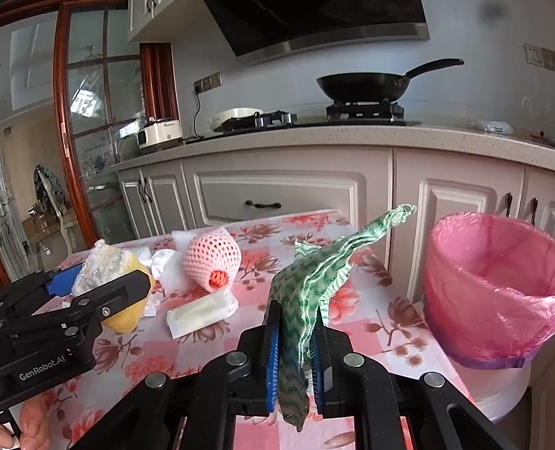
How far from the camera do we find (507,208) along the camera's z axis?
369 millimetres

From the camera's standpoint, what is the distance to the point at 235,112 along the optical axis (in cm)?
106.2

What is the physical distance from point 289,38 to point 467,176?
3.098 feet

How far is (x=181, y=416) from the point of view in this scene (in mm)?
56

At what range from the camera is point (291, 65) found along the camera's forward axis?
108.7 cm

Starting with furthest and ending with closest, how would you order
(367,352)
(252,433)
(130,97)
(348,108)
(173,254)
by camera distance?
1. (130,97)
2. (348,108)
3. (173,254)
4. (367,352)
5. (252,433)

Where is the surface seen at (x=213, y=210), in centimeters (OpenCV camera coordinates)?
(-23.0, -5.3, 91.1)

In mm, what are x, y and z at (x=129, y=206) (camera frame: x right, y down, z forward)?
(-898, -125, 1393)

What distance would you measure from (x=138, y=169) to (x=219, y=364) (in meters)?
1.314

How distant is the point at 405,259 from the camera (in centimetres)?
56.3

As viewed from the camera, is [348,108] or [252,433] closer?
[252,433]

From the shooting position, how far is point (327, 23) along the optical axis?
796mm

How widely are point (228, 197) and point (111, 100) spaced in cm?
135.9

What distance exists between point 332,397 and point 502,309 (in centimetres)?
23.1

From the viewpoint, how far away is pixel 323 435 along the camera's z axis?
157 millimetres

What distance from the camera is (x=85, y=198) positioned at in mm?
1317

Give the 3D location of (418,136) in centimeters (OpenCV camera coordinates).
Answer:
(26.1, -17.4, 42.1)

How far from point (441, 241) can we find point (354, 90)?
0.548 m

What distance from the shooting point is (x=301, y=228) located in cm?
53.7

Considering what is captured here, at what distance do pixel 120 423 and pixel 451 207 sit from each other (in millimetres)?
580

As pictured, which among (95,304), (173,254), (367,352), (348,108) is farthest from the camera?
(348,108)

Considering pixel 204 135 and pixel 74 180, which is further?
pixel 204 135

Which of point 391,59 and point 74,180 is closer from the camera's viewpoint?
point 391,59
